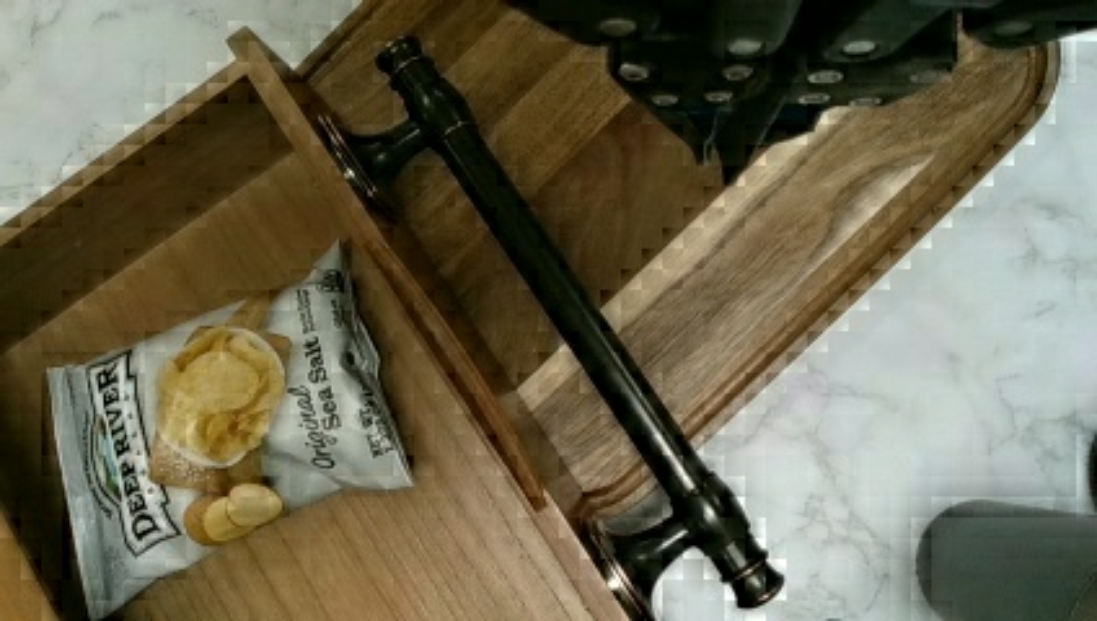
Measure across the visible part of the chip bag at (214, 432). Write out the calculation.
Real size ≈ 17.0 cm
Edge pixels: (67, 495), (379, 363)
Size in the image = √((379 − 67)² + (495 − 363)²) = 339 px
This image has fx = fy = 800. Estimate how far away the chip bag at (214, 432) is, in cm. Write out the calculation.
Distance from the camera = focal length × real size ÷ size in the image = 800 × 17.0 ÷ 339 = 40.1 cm
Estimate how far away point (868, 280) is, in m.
0.422
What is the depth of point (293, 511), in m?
0.411
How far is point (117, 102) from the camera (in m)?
0.488
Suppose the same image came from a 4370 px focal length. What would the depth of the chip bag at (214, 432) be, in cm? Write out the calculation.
Distance from the camera = focal length × real size ÷ size in the image = 4370 × 17.0 ÷ 339 = 219.1 cm
